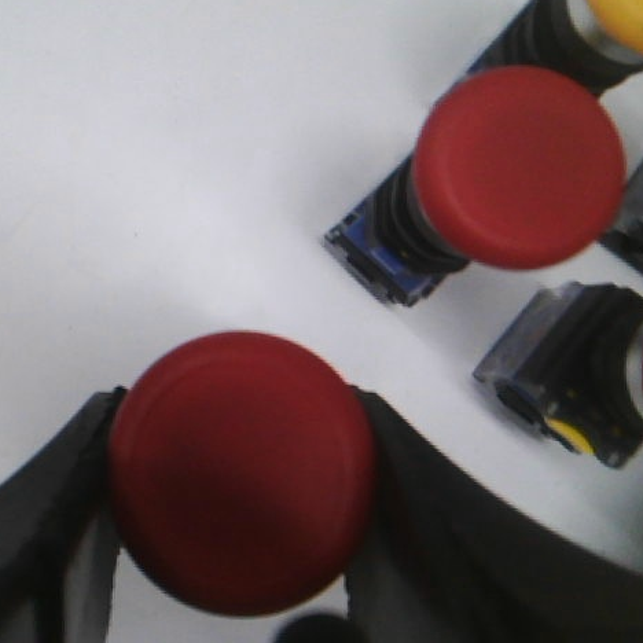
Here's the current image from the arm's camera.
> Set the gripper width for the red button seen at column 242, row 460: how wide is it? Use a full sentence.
To grasp the red button seen at column 242, row 460, the gripper must open about 3.9cm.
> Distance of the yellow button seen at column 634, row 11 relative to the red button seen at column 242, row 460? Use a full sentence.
The direct distance between the red button seen at column 242, row 460 and the yellow button seen at column 634, row 11 works out to 10.9cm.
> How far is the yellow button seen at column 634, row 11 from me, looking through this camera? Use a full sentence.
From the lens, the yellow button seen at column 634, row 11 is about 12.6cm away.
